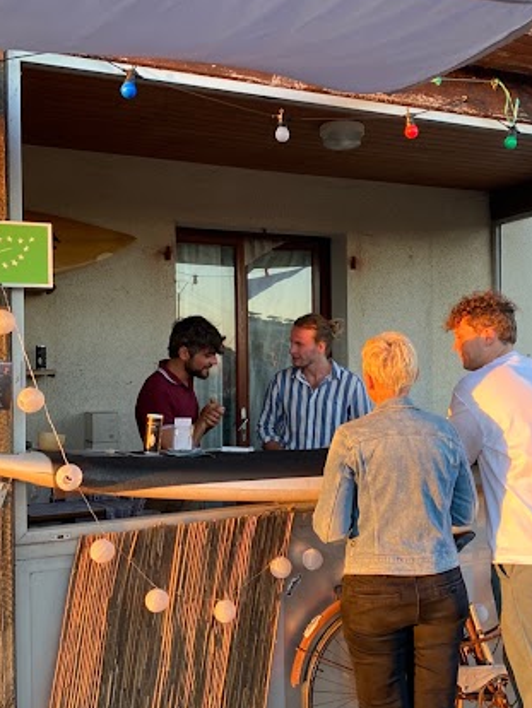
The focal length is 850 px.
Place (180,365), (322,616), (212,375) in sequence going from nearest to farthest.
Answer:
(322,616), (180,365), (212,375)

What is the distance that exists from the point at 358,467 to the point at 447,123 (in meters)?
1.91

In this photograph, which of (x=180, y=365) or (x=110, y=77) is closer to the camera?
(x=110, y=77)

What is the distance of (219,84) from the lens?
2990 millimetres

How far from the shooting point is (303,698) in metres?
3.06

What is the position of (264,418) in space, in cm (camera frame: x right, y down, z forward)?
(-1, 31, 409)

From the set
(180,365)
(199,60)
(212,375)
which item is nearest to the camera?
(199,60)

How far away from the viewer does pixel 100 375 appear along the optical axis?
5019 millimetres

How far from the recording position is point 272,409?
4.09 m

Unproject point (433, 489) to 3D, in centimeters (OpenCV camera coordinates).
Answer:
(48, 39, 239)

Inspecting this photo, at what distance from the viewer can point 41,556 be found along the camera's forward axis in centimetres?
268

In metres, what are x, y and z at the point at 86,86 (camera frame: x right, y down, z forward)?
(-0.74, -1.10, 3.53)

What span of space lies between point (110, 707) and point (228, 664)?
0.43 metres

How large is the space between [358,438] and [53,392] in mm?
2875

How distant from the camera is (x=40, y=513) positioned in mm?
2914

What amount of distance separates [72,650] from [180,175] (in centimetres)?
317

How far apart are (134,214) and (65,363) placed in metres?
0.96

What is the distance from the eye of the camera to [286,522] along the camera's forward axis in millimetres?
3046

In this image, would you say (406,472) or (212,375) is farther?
(212,375)

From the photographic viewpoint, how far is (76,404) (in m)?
4.94

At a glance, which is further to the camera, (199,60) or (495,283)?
(495,283)

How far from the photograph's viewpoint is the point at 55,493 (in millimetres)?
3080

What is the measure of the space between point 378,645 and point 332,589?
82 centimetres
